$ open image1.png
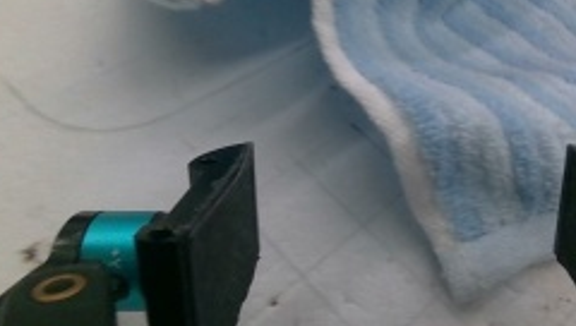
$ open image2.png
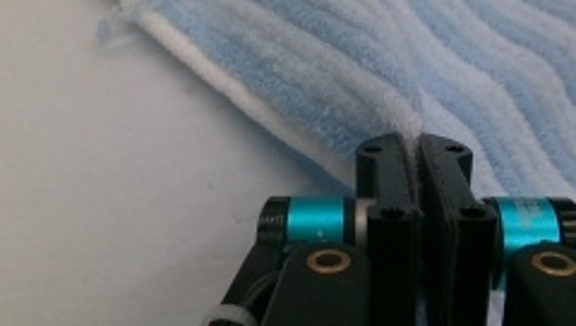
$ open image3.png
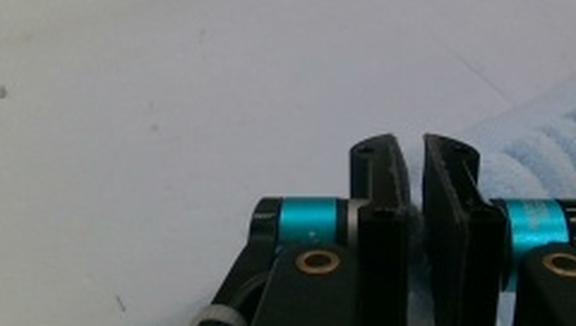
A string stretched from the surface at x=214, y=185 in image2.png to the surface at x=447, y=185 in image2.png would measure 6.3 cm.
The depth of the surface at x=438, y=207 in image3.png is 8.8 cm.
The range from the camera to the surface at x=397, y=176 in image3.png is 9.0 cm.
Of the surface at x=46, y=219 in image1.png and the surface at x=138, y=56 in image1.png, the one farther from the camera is the surface at x=138, y=56 in image1.png.
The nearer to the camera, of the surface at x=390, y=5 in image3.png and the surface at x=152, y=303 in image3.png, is the surface at x=152, y=303 in image3.png.
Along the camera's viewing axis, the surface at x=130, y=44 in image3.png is 23.7 cm out.
